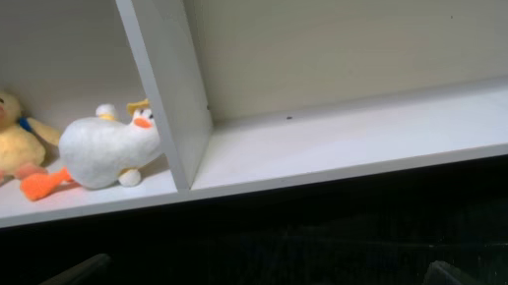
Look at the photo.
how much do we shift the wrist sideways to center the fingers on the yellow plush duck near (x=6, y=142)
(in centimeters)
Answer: left: 32.6
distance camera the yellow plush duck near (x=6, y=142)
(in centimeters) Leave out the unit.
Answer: 38.8
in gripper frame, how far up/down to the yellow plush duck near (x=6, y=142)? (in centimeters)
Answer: down: 8.6
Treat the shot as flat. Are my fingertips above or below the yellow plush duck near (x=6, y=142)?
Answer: below
